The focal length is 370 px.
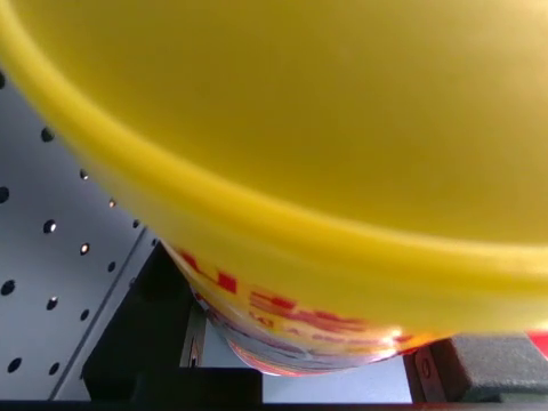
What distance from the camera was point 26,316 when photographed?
0.440 feet

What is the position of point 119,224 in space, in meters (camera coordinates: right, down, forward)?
(-0.072, 0.009, 0.173)

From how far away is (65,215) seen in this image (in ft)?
0.456

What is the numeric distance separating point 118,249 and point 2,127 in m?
0.083

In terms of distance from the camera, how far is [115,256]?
176 millimetres

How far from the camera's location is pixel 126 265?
0.615 ft

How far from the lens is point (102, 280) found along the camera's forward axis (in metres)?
0.172

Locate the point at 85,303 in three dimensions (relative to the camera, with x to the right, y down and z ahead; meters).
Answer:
(-0.085, 0.044, 0.164)

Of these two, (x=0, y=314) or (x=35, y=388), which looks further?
(x=35, y=388)

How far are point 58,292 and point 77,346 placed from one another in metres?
0.037

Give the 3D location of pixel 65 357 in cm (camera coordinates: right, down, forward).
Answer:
(-9.3, 6.8, 16.2)

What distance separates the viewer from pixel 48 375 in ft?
0.507

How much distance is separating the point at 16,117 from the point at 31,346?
0.089m

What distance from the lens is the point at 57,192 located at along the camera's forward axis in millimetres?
132

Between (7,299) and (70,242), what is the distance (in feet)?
0.096

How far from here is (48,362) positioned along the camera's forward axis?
15.2 cm

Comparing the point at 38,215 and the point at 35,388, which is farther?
the point at 35,388

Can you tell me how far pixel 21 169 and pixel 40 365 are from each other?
0.280 feet

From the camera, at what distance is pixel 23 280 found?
128mm
